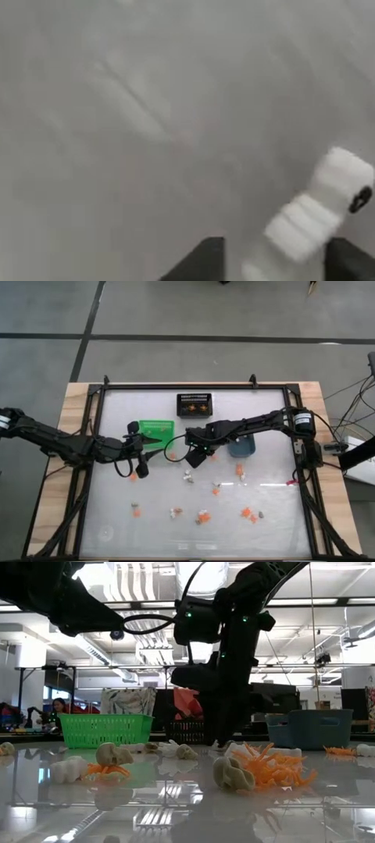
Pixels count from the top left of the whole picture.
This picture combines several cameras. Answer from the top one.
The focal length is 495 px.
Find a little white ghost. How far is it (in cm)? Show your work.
Pixel: (310, 220)
Opposite edges: (285, 203), (328, 241)
Size in the image = sqrt((328 - 285)^2 + (241 - 203)^2) = 57 px
True size: about 1.2 cm
Distance from the camera = focal length * true size / size in the image = 495 * 1.2 / 57 = 10.4 cm
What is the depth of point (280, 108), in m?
0.110
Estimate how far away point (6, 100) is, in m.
0.119
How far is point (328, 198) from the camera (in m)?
0.101
